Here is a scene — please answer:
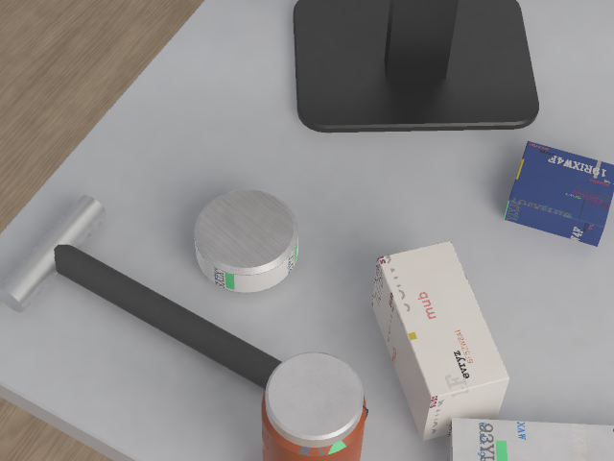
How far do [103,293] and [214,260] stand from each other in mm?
93

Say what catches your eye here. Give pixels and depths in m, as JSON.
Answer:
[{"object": "box", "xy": [437, 338], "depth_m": 0.902}, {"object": "hammer", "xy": [126, 294], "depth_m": 0.975}]

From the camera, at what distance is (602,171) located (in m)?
1.048

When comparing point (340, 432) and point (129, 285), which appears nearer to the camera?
point (340, 432)

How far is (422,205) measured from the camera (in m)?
1.060

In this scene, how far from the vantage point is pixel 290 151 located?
1.091 meters

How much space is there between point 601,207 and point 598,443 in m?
0.218

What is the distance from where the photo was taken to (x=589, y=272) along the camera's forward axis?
3.359ft

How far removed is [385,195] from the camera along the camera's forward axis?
1065 mm

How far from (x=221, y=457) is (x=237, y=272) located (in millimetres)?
148

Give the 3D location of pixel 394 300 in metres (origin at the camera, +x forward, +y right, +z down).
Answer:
(0.921, 0.066, 0.052)

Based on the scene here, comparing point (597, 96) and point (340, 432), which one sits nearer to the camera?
point (340, 432)

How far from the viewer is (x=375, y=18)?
46.16 inches

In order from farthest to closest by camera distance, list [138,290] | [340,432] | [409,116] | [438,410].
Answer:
[409,116], [138,290], [438,410], [340,432]

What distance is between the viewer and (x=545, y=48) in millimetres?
1168

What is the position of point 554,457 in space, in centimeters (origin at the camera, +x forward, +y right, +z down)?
(89.1, 17.9, 16.4)

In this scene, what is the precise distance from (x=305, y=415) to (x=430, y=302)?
0.568 ft

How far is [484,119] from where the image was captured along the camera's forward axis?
1103 millimetres
